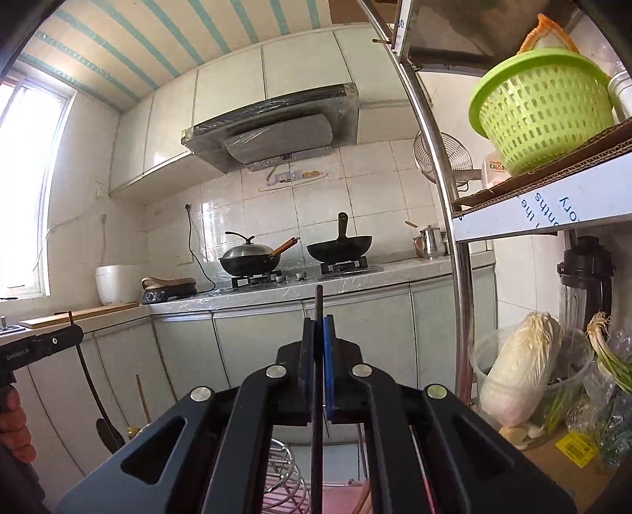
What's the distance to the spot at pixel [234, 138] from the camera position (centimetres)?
115.3 centimetres

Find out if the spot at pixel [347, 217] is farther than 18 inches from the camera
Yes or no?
Yes

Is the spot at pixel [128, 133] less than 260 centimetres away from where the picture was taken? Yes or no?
Yes

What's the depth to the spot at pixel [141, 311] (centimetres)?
91.3 centimetres

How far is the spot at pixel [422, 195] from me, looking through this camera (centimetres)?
138.3 centimetres

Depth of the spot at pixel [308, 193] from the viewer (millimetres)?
1472 millimetres

